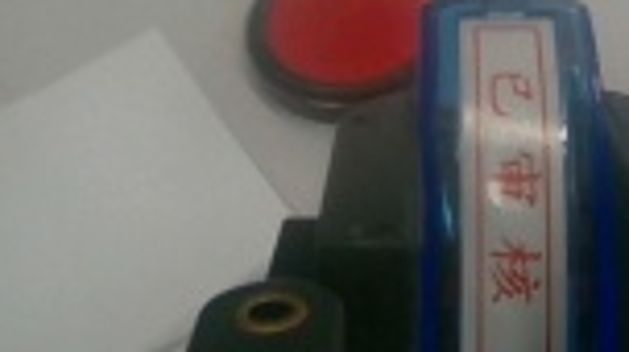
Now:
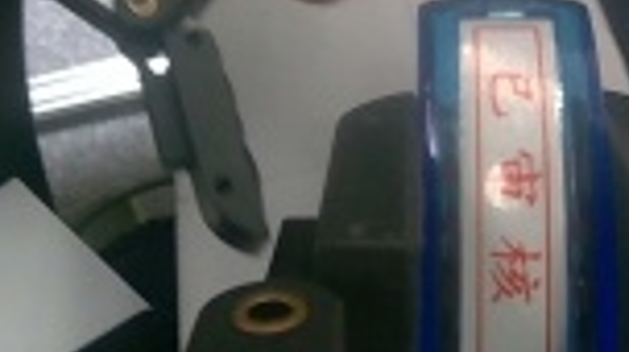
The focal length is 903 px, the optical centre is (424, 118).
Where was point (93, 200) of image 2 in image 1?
out of view
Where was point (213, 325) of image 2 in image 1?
on the gripper
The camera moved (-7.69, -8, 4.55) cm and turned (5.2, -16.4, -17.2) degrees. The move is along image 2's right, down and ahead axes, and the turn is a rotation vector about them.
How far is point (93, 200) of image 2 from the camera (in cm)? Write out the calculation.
In image 1: out of view, so can't triangulate
Depth by eye ≈ 129.2 cm
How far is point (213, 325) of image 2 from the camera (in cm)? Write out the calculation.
In image 1: it moves with the camera, so can't triangulate
Depth by eye ≈ 6.9 cm
